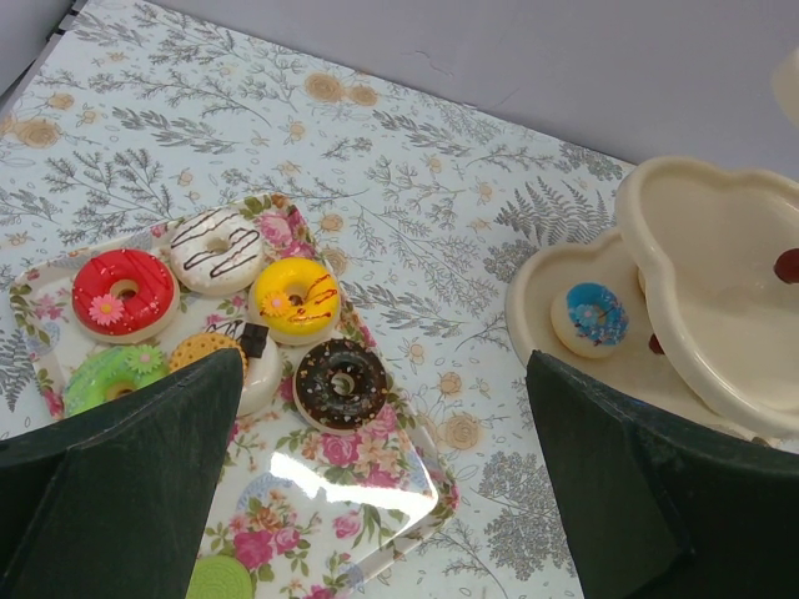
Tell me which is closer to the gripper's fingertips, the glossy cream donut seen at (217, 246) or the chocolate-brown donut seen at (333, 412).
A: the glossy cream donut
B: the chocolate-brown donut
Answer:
B: the chocolate-brown donut
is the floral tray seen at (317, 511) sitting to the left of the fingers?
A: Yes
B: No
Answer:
A: Yes
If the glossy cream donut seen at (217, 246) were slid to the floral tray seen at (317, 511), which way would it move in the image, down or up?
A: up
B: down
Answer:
B: down
